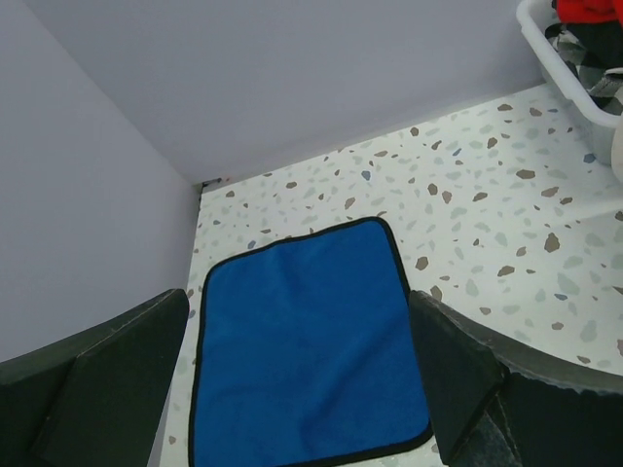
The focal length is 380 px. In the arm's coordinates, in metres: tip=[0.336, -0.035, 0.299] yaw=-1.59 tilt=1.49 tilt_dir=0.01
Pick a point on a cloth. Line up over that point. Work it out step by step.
Cloth: at (308, 374)
Going straight down, the gripper lands at: (414, 426)
Error right in the image ≈ -0.108 m
Error up in the image ≈ 0.062 m
Image right, in the arm's axes = (cos(yaw), sin(yaw)) = (cos(-1.59), sin(-1.59)) = (-0.019, -1.000)
Image up, in the arm's axes = (-sin(yaw), cos(yaw)) = (1.000, -0.019)
Move = error right × image right + error up × image up = -0.108 × (-0.019, -1.000) + 0.062 × (1.000, -0.019) = (0.064, 0.107) m
Goal = tip + move = (0.336, -0.035) + (0.064, 0.107) = (0.400, 0.072) m
Distance to move = √(0.064² + 0.107²) = 0.125 m
Lined up to begin with (within 0.02 m)? 0.125 ≥ 0.02, so no
